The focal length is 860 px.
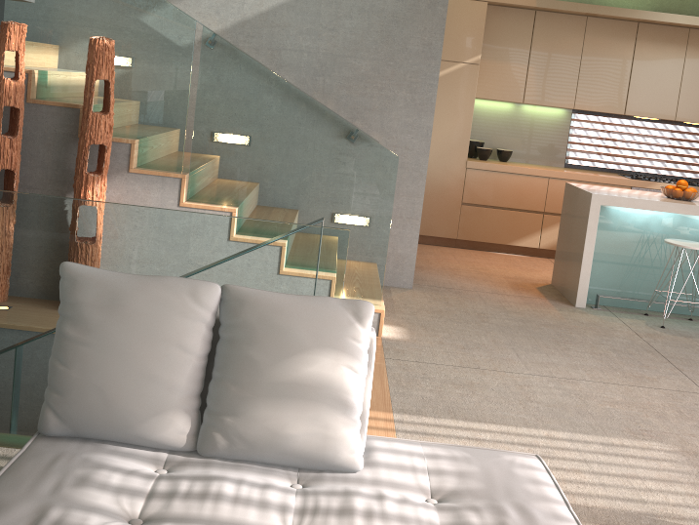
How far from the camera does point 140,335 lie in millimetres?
2514

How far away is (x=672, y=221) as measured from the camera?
22.4 feet

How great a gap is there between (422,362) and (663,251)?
2902 mm

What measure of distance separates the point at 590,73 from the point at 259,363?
7053 millimetres

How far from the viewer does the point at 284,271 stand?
3.21m

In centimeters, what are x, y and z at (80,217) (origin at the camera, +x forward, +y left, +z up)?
(316, 99, 17)

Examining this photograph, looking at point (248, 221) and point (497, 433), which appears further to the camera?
point (497, 433)

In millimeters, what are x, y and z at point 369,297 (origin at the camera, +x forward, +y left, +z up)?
(5412, -127, -212)

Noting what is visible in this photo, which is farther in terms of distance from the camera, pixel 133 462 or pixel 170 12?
pixel 170 12

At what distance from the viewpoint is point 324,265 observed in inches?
126

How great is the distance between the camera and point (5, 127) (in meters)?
5.10

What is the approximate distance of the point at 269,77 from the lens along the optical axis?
513cm

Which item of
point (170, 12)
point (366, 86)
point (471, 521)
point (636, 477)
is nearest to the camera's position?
point (471, 521)

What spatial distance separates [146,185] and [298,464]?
3.03 meters

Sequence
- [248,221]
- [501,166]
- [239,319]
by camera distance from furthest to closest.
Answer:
[501,166] > [248,221] > [239,319]

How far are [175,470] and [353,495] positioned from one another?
1.67ft

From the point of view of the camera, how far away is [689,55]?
862 centimetres

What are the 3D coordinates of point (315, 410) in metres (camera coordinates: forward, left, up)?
(2.51, 0.10, -0.42)

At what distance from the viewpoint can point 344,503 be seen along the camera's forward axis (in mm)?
2350

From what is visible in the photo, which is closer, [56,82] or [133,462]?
[133,462]

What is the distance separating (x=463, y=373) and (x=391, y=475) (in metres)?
2.33

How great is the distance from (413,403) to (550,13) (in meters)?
5.56

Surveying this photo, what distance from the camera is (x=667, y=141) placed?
30.6 ft
